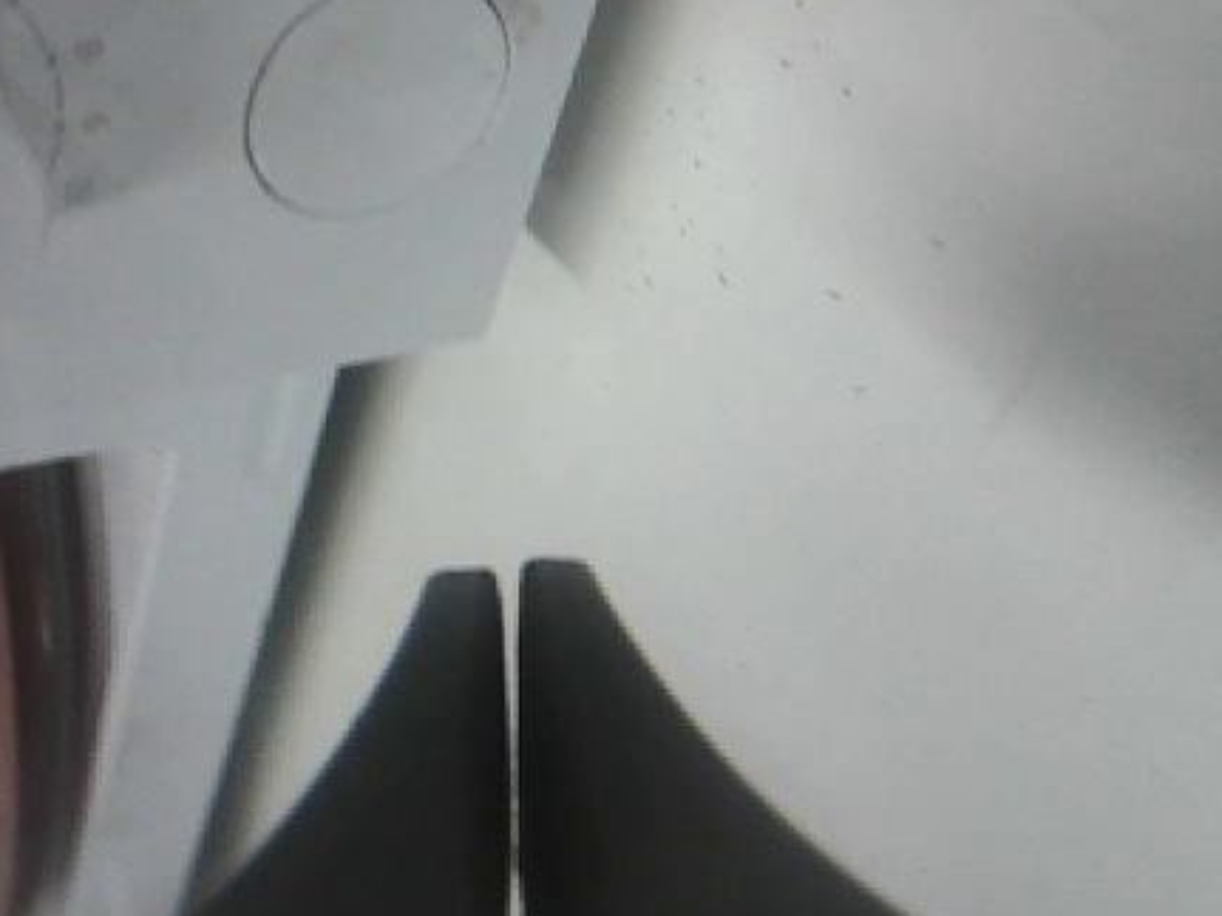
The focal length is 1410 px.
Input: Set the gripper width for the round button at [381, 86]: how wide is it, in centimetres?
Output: about 3.4 cm
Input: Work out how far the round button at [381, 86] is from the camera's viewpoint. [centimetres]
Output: about 16.8 cm
